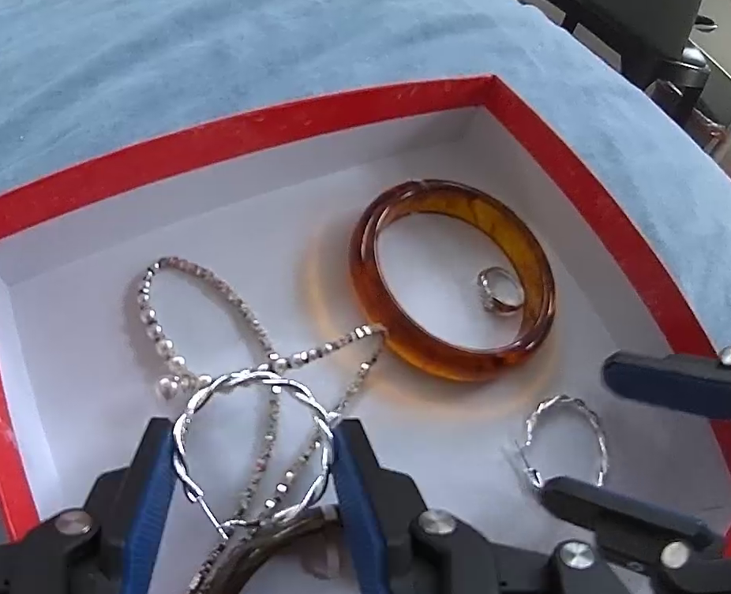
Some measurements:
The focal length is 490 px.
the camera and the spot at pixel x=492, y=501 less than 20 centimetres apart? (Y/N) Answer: Y
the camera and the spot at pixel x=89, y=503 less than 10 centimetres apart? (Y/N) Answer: Y
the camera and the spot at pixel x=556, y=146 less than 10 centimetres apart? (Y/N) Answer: N
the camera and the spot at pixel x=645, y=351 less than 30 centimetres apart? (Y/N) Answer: Y
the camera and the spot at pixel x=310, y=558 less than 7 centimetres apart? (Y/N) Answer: N
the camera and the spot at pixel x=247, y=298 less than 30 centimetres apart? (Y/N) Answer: Y
